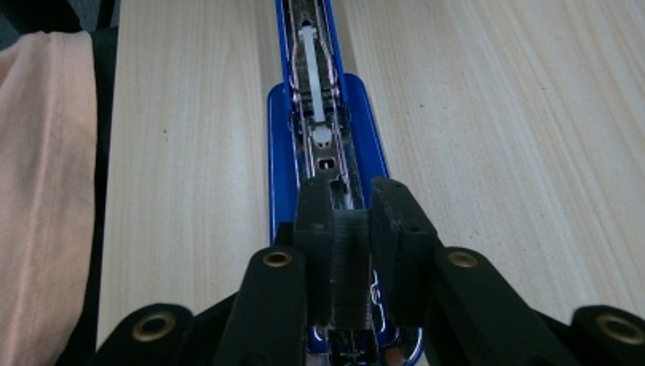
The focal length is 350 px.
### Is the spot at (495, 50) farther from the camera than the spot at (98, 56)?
no

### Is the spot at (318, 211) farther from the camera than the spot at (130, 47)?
no

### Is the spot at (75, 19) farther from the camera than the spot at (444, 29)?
yes

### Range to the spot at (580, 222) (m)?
0.150

